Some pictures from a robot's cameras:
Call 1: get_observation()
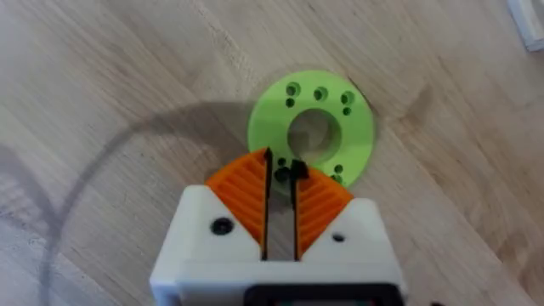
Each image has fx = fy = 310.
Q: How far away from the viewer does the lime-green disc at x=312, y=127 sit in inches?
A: roughly 9 inches
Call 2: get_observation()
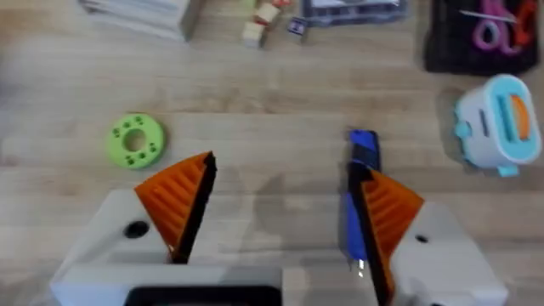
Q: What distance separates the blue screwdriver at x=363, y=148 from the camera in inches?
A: roughly 19 inches
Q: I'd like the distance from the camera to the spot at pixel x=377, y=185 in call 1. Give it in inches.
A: roughly 9 inches
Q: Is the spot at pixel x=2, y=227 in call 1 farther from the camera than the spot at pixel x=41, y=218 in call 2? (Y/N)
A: N
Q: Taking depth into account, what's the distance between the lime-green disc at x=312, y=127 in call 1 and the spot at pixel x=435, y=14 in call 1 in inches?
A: roughly 5 inches
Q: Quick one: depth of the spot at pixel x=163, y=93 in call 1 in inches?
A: roughly 8 inches
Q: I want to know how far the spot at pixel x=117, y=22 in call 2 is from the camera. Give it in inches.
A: roughly 21 inches
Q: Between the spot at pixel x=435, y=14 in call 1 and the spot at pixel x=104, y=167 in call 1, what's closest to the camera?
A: the spot at pixel x=104, y=167 in call 1
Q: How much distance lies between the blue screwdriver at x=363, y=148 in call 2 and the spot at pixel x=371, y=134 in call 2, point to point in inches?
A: roughly 1 inch
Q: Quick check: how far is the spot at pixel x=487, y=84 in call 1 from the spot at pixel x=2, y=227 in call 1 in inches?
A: roughly 14 inches
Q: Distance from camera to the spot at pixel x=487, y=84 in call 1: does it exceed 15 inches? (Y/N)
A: N
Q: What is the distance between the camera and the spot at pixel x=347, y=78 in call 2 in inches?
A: roughly 21 inches
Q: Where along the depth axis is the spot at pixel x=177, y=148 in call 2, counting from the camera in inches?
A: roughly 20 inches
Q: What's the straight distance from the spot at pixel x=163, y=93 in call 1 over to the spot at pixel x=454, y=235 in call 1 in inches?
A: roughly 10 inches
